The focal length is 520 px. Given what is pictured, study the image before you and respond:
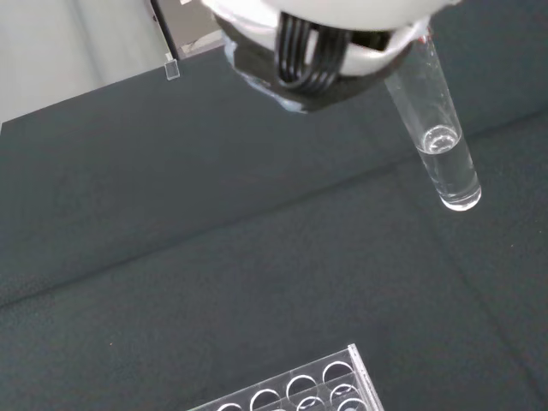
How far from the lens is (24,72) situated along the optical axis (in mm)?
896

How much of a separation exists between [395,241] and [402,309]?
0.069m

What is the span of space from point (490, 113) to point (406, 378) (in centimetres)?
30.5

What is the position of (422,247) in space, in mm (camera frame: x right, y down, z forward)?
(129, 36, 463)

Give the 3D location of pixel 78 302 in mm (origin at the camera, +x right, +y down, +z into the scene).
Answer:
(-190, 92, 505)

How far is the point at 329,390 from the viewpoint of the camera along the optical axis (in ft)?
1.116

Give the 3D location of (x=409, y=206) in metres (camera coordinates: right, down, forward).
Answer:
(0.126, 0.000, 0.494)

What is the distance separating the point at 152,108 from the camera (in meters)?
0.692

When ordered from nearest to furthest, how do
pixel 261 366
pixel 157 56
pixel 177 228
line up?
pixel 261 366, pixel 177 228, pixel 157 56

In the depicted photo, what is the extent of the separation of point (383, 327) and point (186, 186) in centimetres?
27.2

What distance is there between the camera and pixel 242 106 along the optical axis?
0.653m

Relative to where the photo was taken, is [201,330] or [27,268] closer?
[201,330]

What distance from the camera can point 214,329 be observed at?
453mm

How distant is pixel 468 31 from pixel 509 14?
0.057 m

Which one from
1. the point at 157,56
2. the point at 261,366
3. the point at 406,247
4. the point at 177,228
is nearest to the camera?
the point at 261,366

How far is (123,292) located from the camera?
0.501m

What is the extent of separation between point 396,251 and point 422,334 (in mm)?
81

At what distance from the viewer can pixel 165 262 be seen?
1.687ft

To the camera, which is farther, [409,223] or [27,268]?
[27,268]

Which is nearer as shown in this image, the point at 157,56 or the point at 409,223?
the point at 409,223

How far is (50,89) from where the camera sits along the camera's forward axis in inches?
33.10

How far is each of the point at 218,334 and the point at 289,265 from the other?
88 millimetres

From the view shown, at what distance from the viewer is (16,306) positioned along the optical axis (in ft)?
1.702
